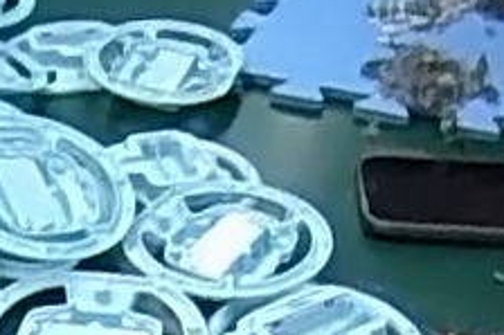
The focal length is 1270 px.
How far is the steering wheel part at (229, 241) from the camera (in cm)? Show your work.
Opposite edges: (123, 241), (334, 241)
Physical size ≈ 10.9 cm
Size in the image = 334 - 123 = 211 px
Distance from the camera = focal length * physical size / size in the image = 1270 * 10.9 / 211 = 65.6 cm
